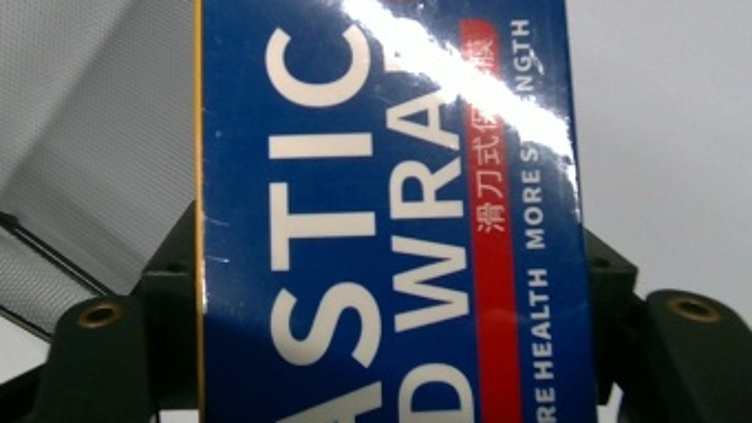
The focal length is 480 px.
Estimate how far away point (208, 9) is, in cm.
7.0
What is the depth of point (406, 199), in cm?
6.8
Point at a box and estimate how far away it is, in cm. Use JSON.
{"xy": [395, 289], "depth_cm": 6.7}
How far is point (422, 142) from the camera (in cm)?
6.8
